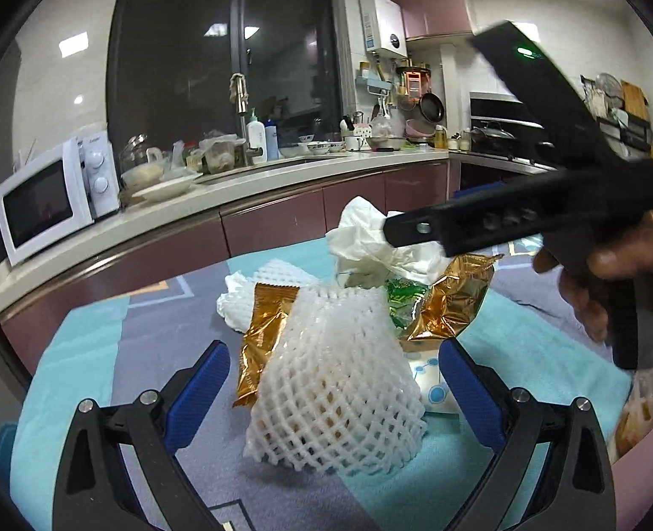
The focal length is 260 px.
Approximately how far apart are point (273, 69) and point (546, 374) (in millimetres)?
1731

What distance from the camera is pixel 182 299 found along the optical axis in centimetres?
26.3

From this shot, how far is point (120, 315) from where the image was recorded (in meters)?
0.24

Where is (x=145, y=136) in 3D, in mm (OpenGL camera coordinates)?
(-826, 588, -864)

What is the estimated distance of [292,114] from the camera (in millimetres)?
1419

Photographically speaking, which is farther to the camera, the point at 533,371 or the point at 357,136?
the point at 357,136

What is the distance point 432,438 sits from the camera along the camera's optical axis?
112 millimetres

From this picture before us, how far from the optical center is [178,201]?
0.52 metres

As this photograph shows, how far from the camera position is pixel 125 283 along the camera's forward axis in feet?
1.47

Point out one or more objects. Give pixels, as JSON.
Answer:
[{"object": "white foam mesh fruit sleeve", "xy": [334, 384]}]

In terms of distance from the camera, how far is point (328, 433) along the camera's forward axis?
0.311ft

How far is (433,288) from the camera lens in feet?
0.55

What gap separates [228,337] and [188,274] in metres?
0.16

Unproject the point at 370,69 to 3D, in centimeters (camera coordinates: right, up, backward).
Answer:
(29.1, 135.6, -141.8)

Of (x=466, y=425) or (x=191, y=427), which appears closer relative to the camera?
(x=191, y=427)

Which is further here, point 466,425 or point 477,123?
point 477,123

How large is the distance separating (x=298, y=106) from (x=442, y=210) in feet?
5.53

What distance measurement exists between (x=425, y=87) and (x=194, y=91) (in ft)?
5.47
